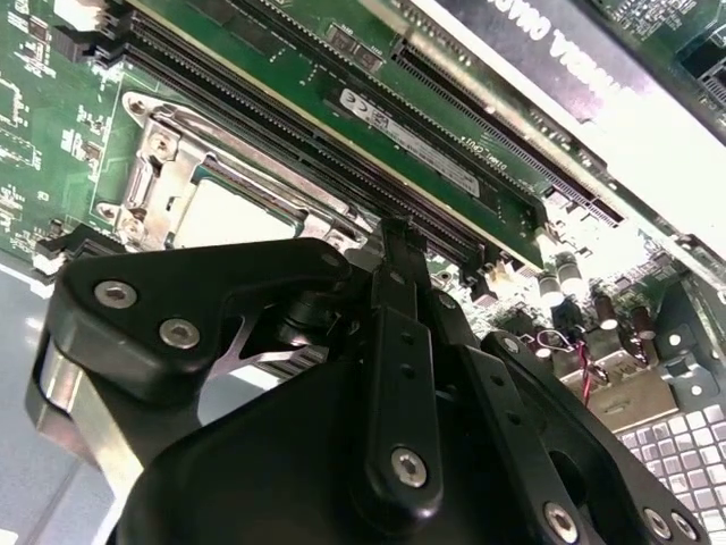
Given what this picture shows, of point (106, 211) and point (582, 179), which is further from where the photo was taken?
point (106, 211)

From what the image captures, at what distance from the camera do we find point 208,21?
0.103 meters

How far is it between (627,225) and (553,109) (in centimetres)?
11.2

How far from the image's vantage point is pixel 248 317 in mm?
96

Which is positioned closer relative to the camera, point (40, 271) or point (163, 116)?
point (163, 116)

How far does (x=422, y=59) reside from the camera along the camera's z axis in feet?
0.377

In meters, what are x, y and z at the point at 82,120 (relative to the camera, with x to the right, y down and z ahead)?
(-0.097, -0.052, 0.155)

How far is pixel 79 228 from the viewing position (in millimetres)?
189

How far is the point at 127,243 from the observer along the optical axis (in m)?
0.185

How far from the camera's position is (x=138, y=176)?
0.161m

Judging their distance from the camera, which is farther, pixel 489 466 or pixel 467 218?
pixel 467 218

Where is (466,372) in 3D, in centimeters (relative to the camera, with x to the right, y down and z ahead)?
(2.2, 2.2, 9.4)

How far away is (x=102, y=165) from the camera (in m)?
0.167

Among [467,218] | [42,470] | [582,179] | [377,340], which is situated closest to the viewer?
[582,179]

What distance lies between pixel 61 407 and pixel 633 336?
18.7 cm

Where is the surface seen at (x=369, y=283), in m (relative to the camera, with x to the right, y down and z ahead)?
(0.002, 0.004, 0.119)

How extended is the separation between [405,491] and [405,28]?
0.060 meters

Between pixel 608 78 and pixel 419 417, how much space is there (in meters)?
0.056

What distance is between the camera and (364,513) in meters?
0.062

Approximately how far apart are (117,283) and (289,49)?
0.076 meters

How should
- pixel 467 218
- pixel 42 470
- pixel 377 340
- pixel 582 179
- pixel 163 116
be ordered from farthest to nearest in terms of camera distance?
pixel 42 470 > pixel 163 116 > pixel 467 218 > pixel 377 340 > pixel 582 179

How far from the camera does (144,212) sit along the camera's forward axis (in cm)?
17.3

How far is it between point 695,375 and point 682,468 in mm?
33
